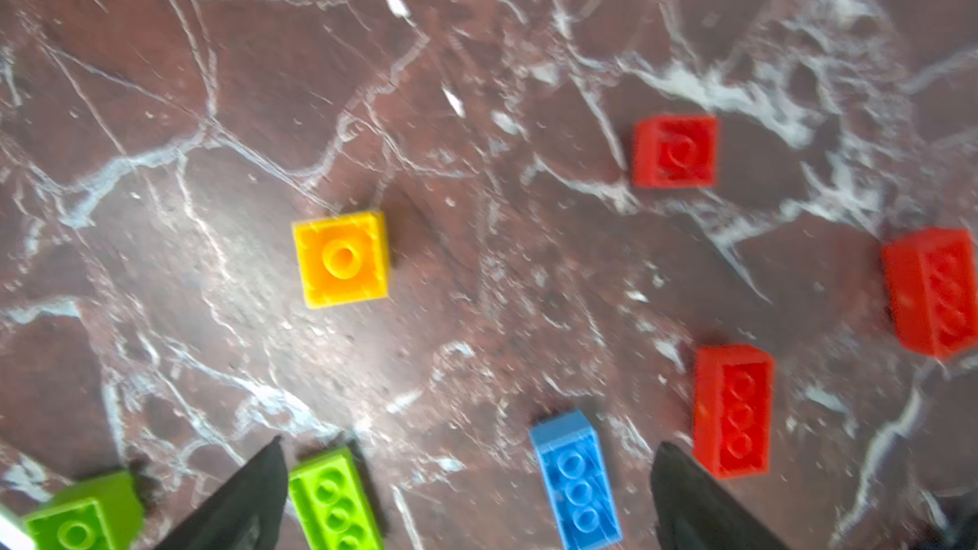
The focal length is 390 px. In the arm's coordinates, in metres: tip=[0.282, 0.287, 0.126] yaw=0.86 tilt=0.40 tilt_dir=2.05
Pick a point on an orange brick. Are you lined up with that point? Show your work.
Orange brick: pixel (341, 258)
Where the gripper would land: (435, 319)
Offset right in the picture ≈ -0.042 m
Offset up in the picture ≈ 0.036 m
Picture right, in the arm's axes = (cos(yaw), sin(yaw)) = (cos(0.86), sin(0.86)) = (0.652, 0.758)
Picture up, in the arm's axes = (-sin(yaw), cos(yaw)) = (-0.758, 0.652)
Move = offset right * picture right + offset up * picture up = -0.042 * (0.652, 0.758) + 0.036 * (-0.758, 0.652) = (-0.055, -0.008) m
New position = tip + move = (0.282, 0.287) + (-0.055, -0.008) = (0.227, 0.279) m
Length of the move = sqrt((-0.055)^2 + (-0.008)^2) = 0.056 m
Lined up (within 0.02 m)? 0.056 >= 0.02, so no
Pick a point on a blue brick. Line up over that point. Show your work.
Blue brick: pixel (575, 485)
Where the gripper would land: (435, 319)
Offset right in the picture ≈ 0.075 m
Offset up in the picture ≈ -0.082 m
Picture right, in the arm's axes = (cos(yaw), sin(yaw)) = (cos(0.86), sin(0.86)) = (0.652, 0.758)
Picture up, in the arm's axes = (-sin(yaw), cos(yaw)) = (-0.758, 0.652)
Move = offset right * picture right + offset up * picture up = 0.075 * (0.652, 0.758) + (-0.082) * (-0.758, 0.652) = (0.111, 0.003) m
New position = tip + move = (0.282, 0.287) + (0.111, 0.003) = (0.393, 0.290) m
Length of the move = sqrt(0.111^2 + 0.003^2) = 0.111 m
Already lined up (within 0.02 m)? 0.111 >= 0.02, so no
